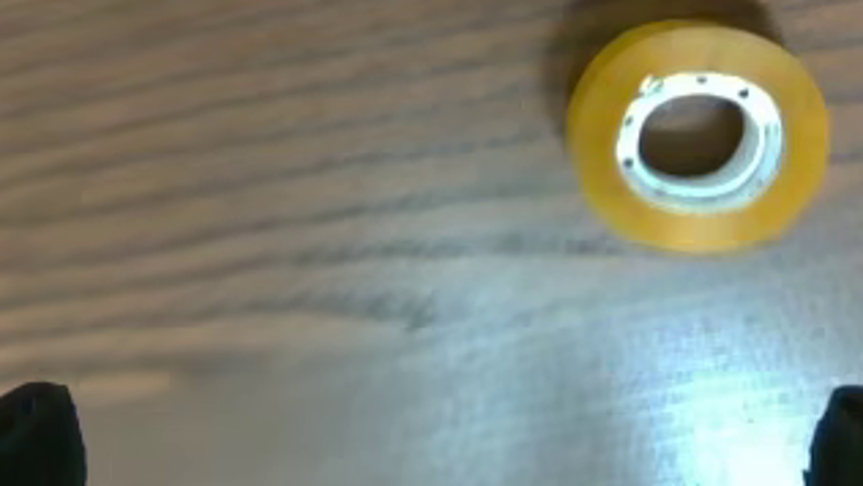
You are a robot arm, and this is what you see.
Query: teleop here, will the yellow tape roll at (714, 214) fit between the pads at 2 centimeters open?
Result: no
